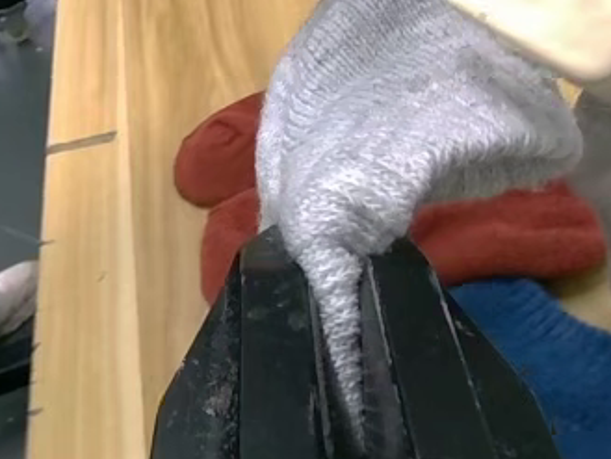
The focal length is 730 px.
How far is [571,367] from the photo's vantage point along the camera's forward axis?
25.6cm

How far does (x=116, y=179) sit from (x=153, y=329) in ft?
0.323

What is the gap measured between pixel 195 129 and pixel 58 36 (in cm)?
17.5

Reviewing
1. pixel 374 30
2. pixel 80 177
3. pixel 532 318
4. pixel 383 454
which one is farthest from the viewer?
pixel 80 177

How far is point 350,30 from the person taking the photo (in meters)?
0.105

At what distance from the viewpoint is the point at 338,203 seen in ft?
0.252

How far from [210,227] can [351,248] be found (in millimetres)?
256

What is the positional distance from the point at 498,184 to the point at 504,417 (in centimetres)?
3.0

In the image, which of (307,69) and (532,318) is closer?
(307,69)

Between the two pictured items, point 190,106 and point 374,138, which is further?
point 190,106

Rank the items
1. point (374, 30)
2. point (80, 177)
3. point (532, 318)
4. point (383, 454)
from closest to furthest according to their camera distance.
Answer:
point (383, 454), point (374, 30), point (532, 318), point (80, 177)

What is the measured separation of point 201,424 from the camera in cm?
6.5

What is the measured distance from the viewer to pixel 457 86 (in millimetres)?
86

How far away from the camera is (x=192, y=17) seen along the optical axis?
1.476 ft

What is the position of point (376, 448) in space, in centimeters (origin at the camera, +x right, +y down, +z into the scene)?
(0.6, 2.0, 6.8)

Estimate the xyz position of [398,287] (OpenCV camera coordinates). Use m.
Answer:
(0.009, 0.006, 0.074)

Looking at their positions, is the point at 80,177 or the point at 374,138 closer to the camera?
the point at 374,138

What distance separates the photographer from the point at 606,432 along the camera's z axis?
0.245m

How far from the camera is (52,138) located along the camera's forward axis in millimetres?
410

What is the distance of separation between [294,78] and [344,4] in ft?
0.045

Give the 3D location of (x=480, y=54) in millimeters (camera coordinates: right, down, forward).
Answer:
(21, -21, 88)

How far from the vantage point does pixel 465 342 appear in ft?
0.231
